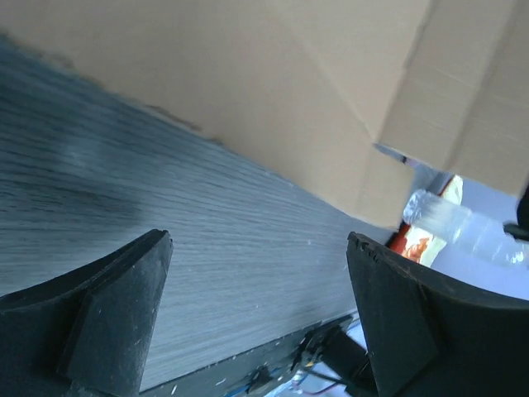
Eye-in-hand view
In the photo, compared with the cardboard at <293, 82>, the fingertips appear lower.
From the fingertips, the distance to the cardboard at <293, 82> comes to 0.089 m.
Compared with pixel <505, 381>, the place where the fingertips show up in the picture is higher.
